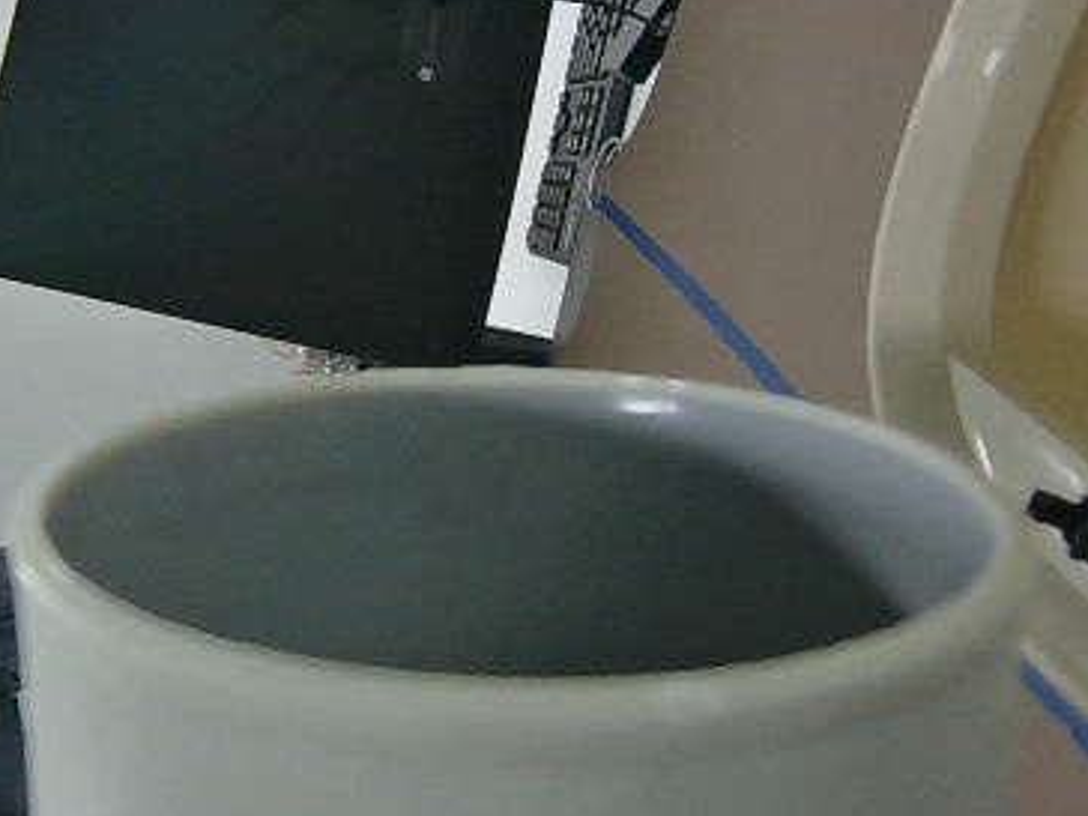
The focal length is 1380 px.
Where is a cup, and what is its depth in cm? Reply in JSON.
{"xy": [715, 748], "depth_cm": 8.5}
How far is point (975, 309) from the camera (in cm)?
20.7
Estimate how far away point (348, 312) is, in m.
0.829
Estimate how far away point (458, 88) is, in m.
0.850
